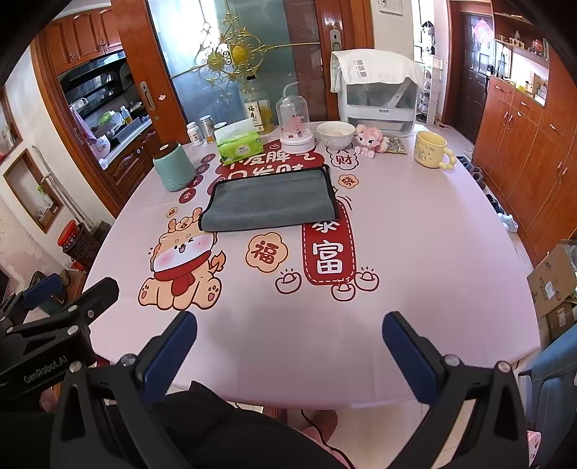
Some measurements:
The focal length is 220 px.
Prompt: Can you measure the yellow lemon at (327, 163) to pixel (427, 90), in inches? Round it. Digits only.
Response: no yellow lemon in view

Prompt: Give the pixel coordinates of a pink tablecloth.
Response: (414, 235)

